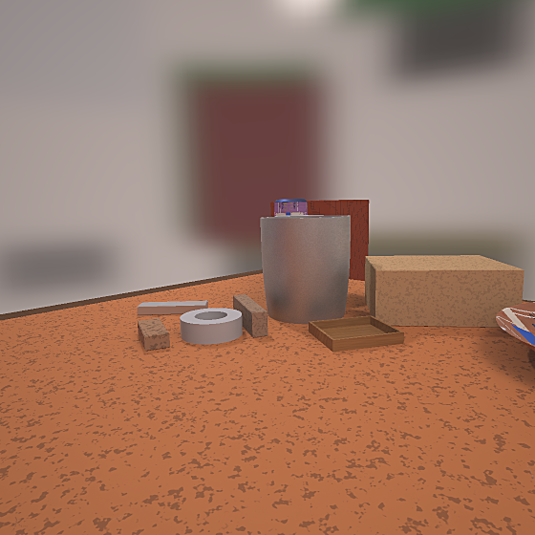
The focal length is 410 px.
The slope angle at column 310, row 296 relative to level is 85°.
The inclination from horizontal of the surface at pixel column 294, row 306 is 84°.
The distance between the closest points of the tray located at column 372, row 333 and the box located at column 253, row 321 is 4.2 centimeters.
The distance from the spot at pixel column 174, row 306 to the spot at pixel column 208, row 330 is 12.2 centimeters.
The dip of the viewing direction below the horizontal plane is 8°.
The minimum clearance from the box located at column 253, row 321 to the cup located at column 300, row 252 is 2.0 centimeters.
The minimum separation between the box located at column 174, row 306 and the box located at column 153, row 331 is 6.4 centimeters.
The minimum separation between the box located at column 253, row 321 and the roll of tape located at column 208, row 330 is 0.4 centimeters.
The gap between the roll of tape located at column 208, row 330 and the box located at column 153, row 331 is 1.4 centimeters.
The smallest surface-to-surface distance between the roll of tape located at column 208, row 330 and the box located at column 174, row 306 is 5.1 centimeters.
